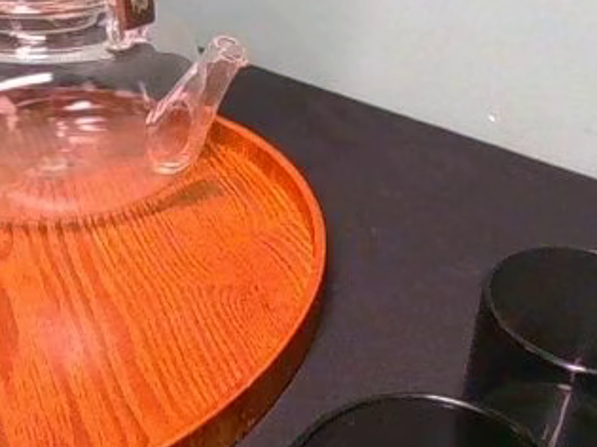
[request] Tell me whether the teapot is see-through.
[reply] Yes, it is.
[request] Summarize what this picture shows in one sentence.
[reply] A clear glass teapot sits on a round wooden tray on a dark surface, with dark, glossy cup-like objects nearby.
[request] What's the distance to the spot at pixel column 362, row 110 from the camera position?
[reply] 49.1cm
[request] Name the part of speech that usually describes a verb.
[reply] An adverb.
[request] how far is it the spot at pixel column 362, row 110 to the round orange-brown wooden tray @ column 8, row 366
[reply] 29.3cm
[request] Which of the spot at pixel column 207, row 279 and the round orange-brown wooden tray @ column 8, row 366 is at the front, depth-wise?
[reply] the round orange-brown wooden tray @ column 8, row 366
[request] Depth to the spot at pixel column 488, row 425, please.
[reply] 17.5cm
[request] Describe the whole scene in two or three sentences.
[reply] A transparent teapot with a short spout rests on a round, orange-brown tray with visible wood grain. The tray is on a dark surface beside a pale wall. Dark, shiny cylindrical objects that look like cups are at the lower right.
